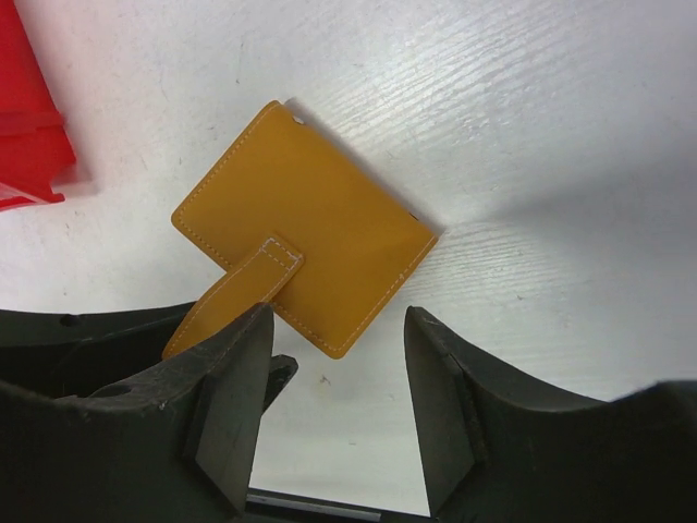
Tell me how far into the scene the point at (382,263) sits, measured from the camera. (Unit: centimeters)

19.4 cm.

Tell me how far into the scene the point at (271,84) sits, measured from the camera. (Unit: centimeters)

21.6 cm.

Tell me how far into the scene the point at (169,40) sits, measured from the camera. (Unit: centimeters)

23.7 cm.

